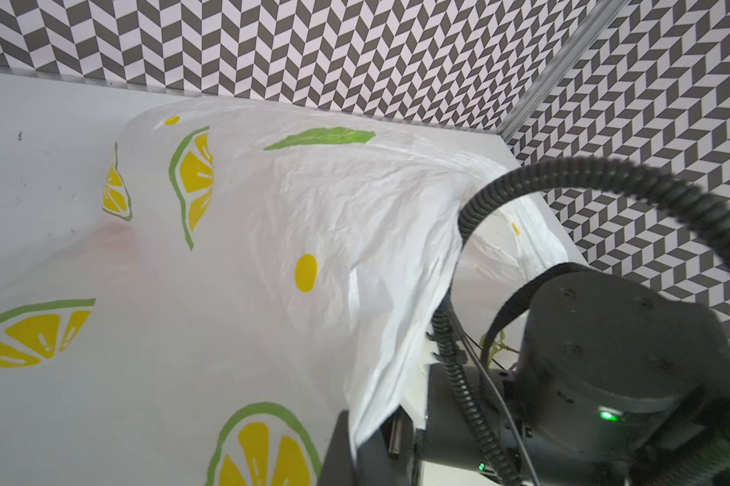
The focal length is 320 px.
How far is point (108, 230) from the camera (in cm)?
34.4
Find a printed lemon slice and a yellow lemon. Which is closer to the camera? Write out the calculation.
Printed lemon slice: at (32, 333), depth ≈ 27.4 cm
Yellow lemon: at (193, 162), depth ≈ 20.4 cm
Depths: 20.4 < 27.4
Closer to the camera: yellow lemon
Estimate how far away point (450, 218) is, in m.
0.106
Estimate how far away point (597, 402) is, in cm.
12.7
